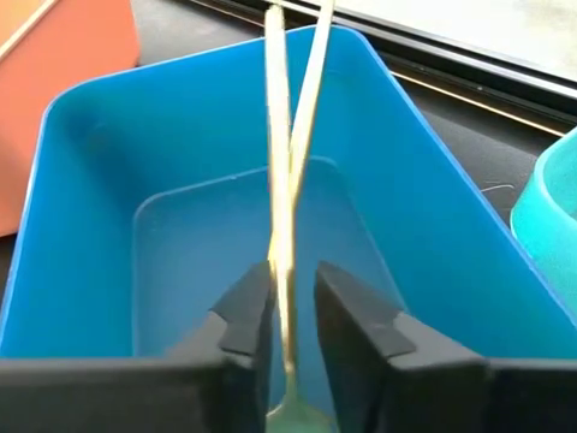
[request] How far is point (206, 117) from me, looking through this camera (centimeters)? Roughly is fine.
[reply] It's 18 centimeters away.
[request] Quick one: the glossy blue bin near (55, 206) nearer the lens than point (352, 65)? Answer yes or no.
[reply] yes
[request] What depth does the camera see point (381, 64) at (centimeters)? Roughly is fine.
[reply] Roughly 14 centimeters.
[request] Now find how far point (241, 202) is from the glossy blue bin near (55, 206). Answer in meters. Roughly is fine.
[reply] approx 0.09 meters
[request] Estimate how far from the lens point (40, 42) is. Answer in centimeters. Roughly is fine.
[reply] The camera is 17 centimeters from point (40, 42).
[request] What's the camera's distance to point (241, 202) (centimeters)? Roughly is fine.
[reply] Roughly 19 centimeters from the viewpoint.
